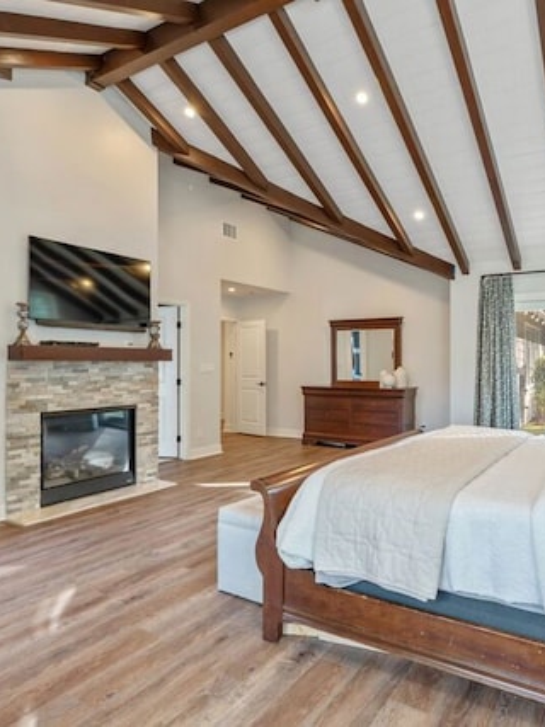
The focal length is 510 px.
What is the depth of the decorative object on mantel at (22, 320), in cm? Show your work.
Opposite edges: (24, 301), (22, 345)
True span ≈ 35.2 cm
Apparent span = sqrt((24 - 22)^2 + (345 - 301)^2) = 44 px
Distance = focal length * true span / apparent span = 510 * 35.2 / 44 = 408.0 cm
